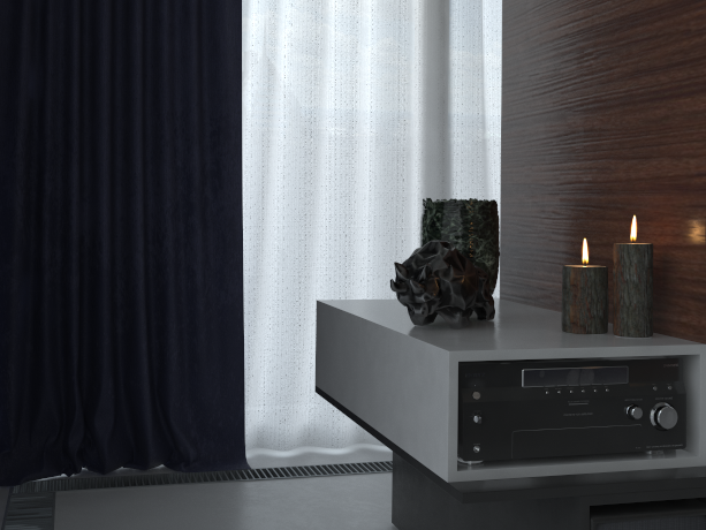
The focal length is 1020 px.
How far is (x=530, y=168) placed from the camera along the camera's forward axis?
2187mm

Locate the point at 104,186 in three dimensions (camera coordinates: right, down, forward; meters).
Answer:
(-0.65, -0.21, 2.66)

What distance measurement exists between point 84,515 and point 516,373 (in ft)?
4.18

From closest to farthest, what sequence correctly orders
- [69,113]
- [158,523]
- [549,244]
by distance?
[549,244] → [158,523] → [69,113]

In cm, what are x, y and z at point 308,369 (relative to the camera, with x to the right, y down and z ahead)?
(-13, 30, 299)

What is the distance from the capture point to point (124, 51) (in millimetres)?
2730

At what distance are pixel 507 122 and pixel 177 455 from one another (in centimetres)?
129

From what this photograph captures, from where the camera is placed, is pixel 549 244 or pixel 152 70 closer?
pixel 549 244

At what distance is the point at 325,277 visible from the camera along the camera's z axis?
9.84ft

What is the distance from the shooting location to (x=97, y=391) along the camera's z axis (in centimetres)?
271

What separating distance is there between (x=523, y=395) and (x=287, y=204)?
60.8 inches

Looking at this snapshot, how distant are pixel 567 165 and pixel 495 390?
2.21 feet

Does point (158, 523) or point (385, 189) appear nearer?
point (158, 523)

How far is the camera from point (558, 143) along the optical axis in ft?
6.76

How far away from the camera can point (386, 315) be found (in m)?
1.96

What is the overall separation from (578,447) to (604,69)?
728mm

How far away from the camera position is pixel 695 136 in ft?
5.27

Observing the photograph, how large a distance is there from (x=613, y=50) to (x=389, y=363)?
70 centimetres

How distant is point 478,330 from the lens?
1742mm

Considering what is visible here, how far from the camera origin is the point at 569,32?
200 centimetres

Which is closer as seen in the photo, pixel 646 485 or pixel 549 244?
pixel 646 485

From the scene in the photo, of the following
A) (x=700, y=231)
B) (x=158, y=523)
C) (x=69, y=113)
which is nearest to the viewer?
(x=700, y=231)

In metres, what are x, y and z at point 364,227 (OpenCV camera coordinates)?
(0.03, -0.11, 3.03)
